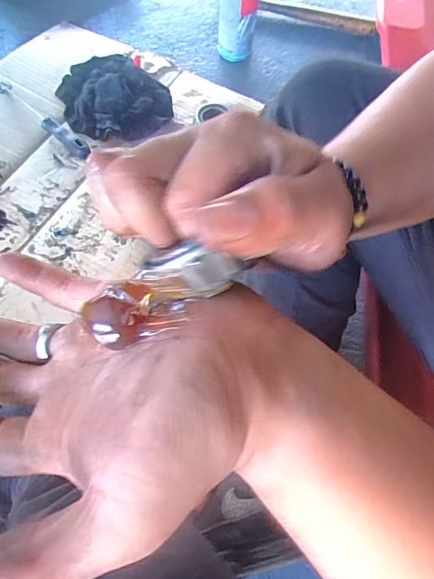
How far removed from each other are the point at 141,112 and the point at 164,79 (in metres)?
0.101

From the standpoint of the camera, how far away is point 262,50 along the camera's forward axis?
77.4cm

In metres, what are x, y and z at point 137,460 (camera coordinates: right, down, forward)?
(-0.024, 0.051, 0.123)

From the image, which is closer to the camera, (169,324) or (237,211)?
(237,211)

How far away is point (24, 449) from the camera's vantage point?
16.4cm

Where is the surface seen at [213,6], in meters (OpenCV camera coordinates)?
(-0.008, -0.565, 0.825)

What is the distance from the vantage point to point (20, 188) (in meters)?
0.629

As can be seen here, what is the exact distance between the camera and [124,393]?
143 millimetres

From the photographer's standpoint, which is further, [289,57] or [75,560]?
[289,57]

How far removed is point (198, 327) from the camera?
150 mm

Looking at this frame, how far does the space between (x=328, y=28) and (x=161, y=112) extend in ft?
1.273

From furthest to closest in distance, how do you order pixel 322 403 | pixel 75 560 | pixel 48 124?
pixel 48 124 > pixel 322 403 > pixel 75 560

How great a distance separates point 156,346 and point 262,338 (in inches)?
1.54

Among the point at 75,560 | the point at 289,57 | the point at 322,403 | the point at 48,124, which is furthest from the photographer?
the point at 289,57

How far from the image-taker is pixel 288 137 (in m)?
0.171

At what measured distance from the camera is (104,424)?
0.140 meters

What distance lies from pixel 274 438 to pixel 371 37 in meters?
0.878

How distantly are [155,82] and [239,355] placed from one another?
27.10 inches

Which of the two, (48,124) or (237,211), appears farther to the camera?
(48,124)

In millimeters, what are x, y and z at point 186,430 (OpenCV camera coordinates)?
(-9, 43, 126)

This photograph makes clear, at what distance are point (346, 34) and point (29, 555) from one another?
932 millimetres

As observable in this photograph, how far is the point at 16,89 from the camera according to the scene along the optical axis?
698mm

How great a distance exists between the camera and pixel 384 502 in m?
0.143
